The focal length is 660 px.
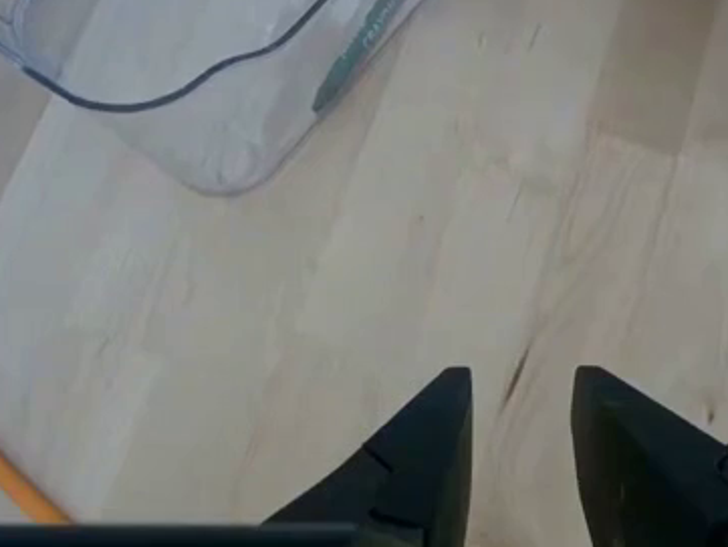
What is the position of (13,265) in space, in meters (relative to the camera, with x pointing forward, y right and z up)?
(0.305, -0.149, 0.003)

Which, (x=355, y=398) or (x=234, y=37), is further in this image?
(x=234, y=37)

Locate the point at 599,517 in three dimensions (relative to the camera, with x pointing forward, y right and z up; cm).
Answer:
(8.8, 3.4, -3.5)

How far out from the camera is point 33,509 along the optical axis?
0.28m

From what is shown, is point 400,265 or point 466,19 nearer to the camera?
point 400,265

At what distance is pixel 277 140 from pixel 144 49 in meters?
0.08

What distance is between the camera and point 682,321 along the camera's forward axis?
27.6 centimetres

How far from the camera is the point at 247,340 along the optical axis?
0.29 meters

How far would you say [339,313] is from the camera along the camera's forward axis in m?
0.29

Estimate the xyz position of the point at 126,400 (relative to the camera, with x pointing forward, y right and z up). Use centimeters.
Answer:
(28.7, -9.7, -5.3)

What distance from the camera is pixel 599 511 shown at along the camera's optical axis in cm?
8.8

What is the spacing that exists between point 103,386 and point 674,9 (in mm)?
320

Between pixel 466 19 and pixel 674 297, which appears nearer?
pixel 674 297

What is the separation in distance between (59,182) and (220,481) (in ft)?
0.49

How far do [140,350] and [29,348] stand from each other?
4.6cm

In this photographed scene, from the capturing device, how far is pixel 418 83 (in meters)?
0.31

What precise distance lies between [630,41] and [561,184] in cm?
8.5

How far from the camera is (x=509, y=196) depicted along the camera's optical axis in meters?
0.30

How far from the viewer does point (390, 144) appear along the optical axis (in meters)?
0.30

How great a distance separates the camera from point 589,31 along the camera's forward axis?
1.025ft

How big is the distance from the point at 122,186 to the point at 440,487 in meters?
0.27
